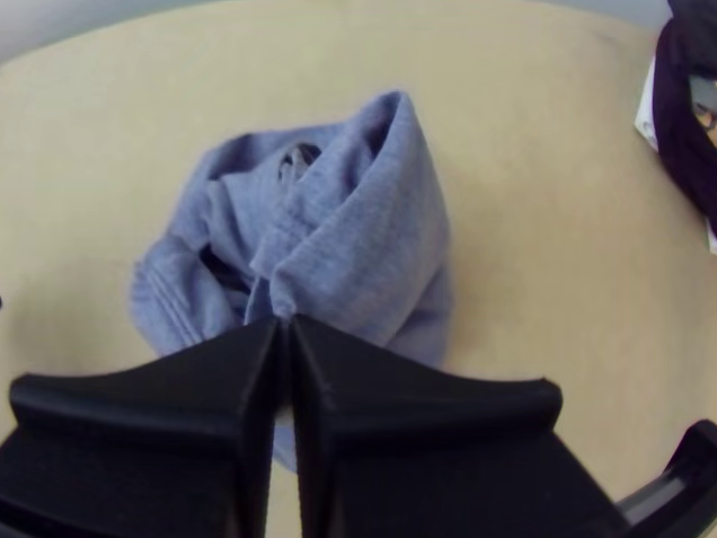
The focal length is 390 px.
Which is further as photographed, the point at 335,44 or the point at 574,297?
the point at 335,44

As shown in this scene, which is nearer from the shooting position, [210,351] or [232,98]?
[210,351]

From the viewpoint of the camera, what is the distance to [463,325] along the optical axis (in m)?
0.26

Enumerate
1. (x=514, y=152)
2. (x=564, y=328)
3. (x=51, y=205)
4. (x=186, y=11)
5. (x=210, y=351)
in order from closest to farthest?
1. (x=210, y=351)
2. (x=564, y=328)
3. (x=514, y=152)
4. (x=51, y=205)
5. (x=186, y=11)

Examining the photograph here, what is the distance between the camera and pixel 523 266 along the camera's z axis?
0.27m

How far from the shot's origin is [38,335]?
0.937ft

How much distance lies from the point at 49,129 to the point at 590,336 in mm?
592

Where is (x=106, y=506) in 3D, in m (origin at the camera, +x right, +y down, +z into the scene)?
(-0.023, 0.025, 0.027)

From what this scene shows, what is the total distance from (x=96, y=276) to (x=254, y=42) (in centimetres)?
27.4

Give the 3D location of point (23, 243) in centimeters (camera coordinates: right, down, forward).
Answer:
(-36.3, -1.7, 30.6)

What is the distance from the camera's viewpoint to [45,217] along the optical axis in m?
0.31

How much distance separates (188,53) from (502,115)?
31.5 centimetres

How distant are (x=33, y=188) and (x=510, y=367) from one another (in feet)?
1.65

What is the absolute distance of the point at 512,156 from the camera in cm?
28.3

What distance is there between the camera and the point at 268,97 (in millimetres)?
309

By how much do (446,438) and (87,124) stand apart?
45.1 cm

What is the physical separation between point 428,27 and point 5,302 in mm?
536

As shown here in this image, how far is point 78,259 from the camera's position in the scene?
296 millimetres

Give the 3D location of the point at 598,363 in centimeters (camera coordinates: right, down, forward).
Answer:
(18.6, 7.6, 24.9)

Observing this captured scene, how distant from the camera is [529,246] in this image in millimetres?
270

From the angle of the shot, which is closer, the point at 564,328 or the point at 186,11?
the point at 564,328

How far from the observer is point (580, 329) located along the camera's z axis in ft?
0.84

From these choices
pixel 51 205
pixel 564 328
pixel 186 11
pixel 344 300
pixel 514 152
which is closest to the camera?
pixel 344 300
